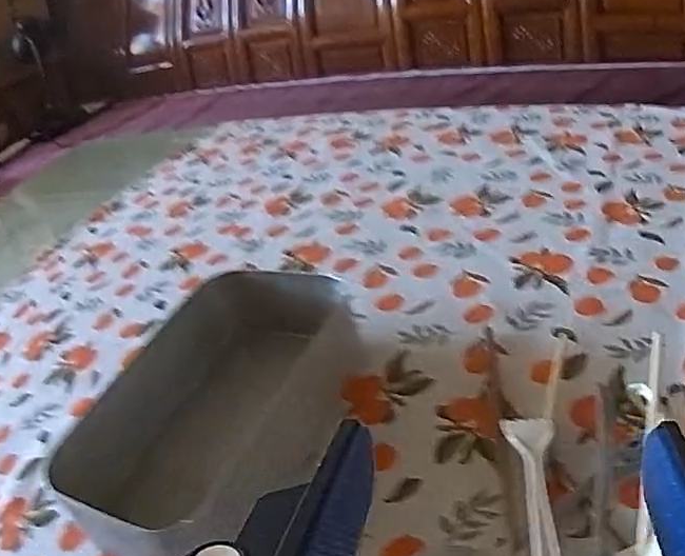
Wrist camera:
Pixel (20, 80) is at a depth of 1.84 meters.
Out of pixel (512, 550) and pixel (453, 8), closest to the camera is pixel (512, 550).
Seen from the camera, pixel (203, 21) lies at a depth of 1.76 meters.
From the camera's viewpoint, the farther of pixel (56, 31) and pixel (270, 198) is pixel (56, 31).
The distance between the lens and pixel (54, 117) is 1.96 meters.
The 3D distance between pixel (512, 550) and pixel (54, 117) comes to 2.08 meters.
The distance separating pixel (56, 31) and pixel (453, 8) is roughly 1.47 meters.
